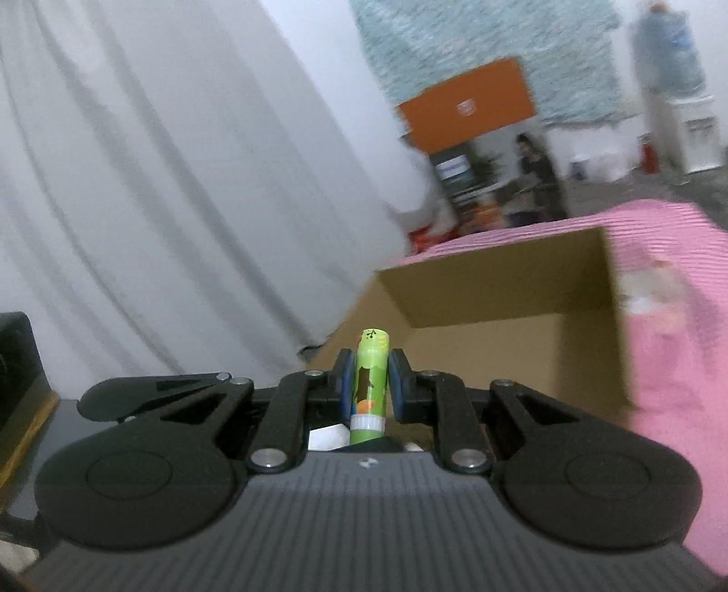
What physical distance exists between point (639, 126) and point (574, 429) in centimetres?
166.9

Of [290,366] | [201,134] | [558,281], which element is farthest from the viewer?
[290,366]

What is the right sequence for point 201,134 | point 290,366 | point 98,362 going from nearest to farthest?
point 98,362
point 201,134
point 290,366

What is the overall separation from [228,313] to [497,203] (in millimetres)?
1081

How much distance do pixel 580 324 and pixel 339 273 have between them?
4.409 ft

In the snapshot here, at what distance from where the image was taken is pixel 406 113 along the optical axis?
100.7 centimetres

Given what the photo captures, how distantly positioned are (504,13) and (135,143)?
1.685 metres

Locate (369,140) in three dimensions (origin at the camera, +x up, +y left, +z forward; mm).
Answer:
(803, 3, 1758)

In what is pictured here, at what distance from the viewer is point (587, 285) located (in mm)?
357

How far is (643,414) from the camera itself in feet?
0.743

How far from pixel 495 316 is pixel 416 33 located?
1.569 m

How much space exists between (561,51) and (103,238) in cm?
205.6

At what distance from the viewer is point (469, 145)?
1029 millimetres

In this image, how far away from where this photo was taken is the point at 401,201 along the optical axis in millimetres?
1908

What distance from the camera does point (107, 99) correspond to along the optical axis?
830 mm

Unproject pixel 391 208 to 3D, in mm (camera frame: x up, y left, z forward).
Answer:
(457, -127, 1955)

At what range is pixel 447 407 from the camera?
0.257 ft

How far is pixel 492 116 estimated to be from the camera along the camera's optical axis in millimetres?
958

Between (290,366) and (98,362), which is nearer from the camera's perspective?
(98,362)

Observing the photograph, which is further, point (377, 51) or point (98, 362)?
point (377, 51)

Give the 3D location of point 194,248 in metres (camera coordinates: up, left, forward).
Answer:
(0.144, 0.649, 1.144)

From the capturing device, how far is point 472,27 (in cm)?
122.5

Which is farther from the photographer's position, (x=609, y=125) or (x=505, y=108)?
(x=609, y=125)
